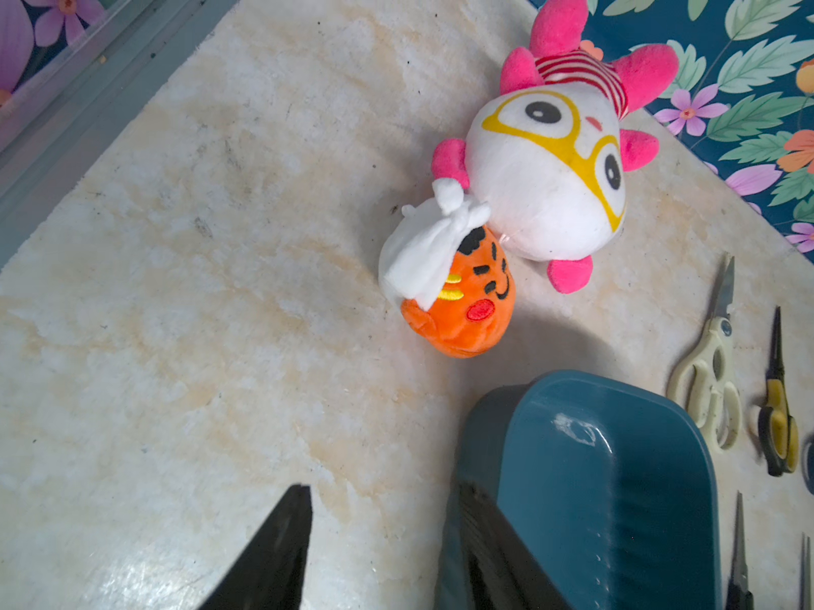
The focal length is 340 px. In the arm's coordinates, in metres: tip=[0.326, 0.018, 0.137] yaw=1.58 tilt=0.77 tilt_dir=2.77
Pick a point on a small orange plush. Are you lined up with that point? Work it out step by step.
Small orange plush: pixel (465, 321)
Where the gripper would land if it went straight down: (322, 443)
Error right in the image ≈ 0.070 m
Error up in the image ≈ 0.064 m
Image right, in the arm's axes = (cos(yaw), sin(yaw)) = (cos(1.58), sin(1.58)) = (-0.009, 1.000)
Image up, in the arm's axes = (-sin(yaw), cos(yaw)) = (-1.000, -0.009)
Move = error right × image right + error up × image up = 0.070 × (-0.009, 1.000) + 0.064 × (-1.000, -0.009) = (-0.065, 0.069) m
Target = tip + move = (0.326, 0.018) + (-0.065, 0.069) = (0.261, 0.087) m
Distance to move = √((-0.065)² + 0.069²) = 0.095 m
Lined up (within 0.02 m)? 0.095 ≥ 0.02, so no
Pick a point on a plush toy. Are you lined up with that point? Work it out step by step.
Plush toy: pixel (445, 278)
Where the gripper would land if it went straight down: (322, 443)
Error right in the image ≈ 0.054 m
Error up in the image ≈ 0.085 m
Image right, in the arm's axes = (cos(yaw), sin(yaw)) = (cos(1.58), sin(1.58)) = (-0.009, 1.000)
Image up, in the arm's axes = (-sin(yaw), cos(yaw)) = (-1.000, -0.009)
Move = error right × image right + error up × image up = 0.054 × (-0.009, 1.000) + 0.085 × (-1.000, -0.009) = (-0.085, 0.053) m
Target = tip + move = (0.326, 0.018) + (-0.085, 0.053) = (0.241, 0.071) m
Distance to move = √((-0.085)² + 0.053²) = 0.100 m
Lined up (within 0.02 m)? 0.100 ≥ 0.02, so no
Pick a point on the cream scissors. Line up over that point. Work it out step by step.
Cream scissors: pixel (703, 382)
Where the gripper would land if it went straight down: (322, 443)
Error right in the image ≈ 0.345 m
Error up in the image ≈ 0.035 m
Image right, in the arm's axes = (cos(yaw), sin(yaw)) = (cos(1.58), sin(1.58)) = (-0.009, 1.000)
Image up, in the arm's axes = (-sin(yaw), cos(yaw)) = (-1.000, -0.009)
Move = error right × image right + error up × image up = 0.345 × (-0.009, 1.000) + 0.035 × (-1.000, -0.009) = (-0.038, 0.345) m
Target = tip + move = (0.326, 0.018) + (-0.038, 0.345) = (0.288, 0.363) m
Distance to move = √((-0.038)² + 0.345²) = 0.347 m
Lined up before moving (within 0.02 m)? 0.347 ≥ 0.02, so no
